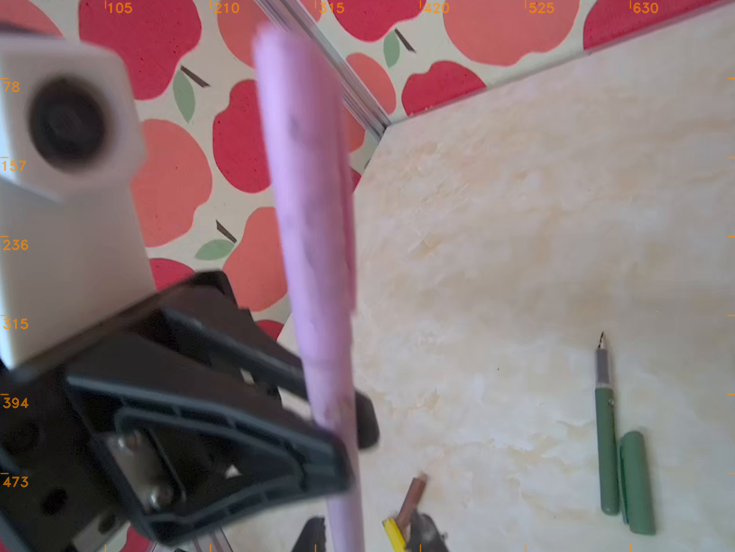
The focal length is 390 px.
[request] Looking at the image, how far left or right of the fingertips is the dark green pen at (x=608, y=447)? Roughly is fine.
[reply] 17 cm right.
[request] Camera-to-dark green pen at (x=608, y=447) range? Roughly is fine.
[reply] Approximately 27 cm.
